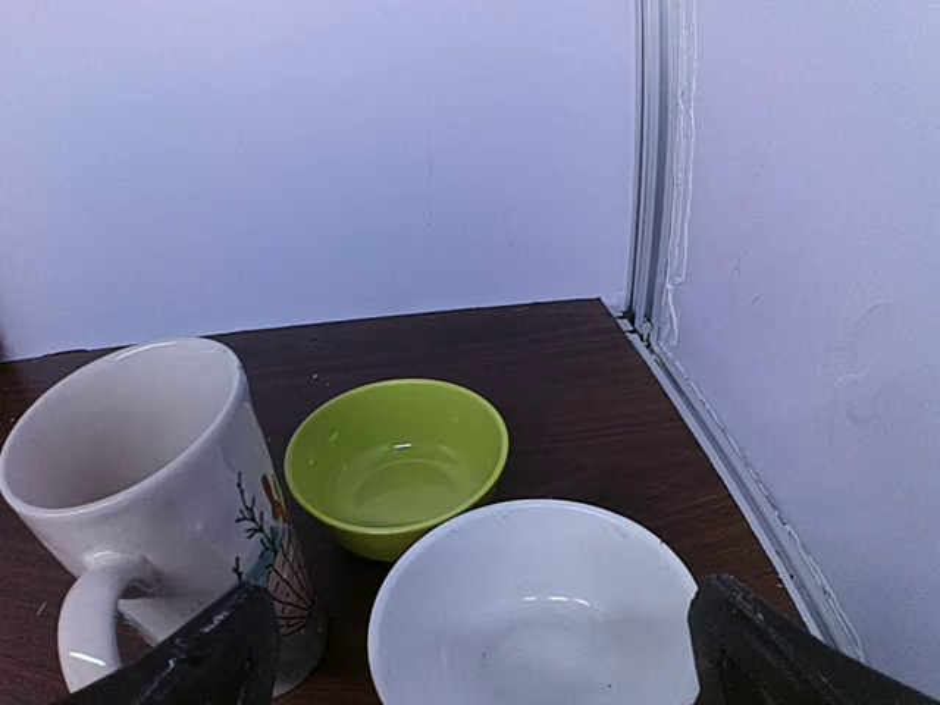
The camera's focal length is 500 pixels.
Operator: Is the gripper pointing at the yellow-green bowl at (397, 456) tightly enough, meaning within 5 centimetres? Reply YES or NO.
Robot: NO
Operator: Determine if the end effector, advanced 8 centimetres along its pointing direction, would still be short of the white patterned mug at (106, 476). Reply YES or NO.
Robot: NO
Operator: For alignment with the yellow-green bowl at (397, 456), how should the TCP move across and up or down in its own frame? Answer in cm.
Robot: left: 4.9; down: 8.8
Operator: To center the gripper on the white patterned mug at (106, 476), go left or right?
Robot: left
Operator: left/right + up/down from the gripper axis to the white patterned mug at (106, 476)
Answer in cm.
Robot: left: 14.9; down: 2.2
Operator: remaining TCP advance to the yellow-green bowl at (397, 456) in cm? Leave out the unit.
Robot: 18.1
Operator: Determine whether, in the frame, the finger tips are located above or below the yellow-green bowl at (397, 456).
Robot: below
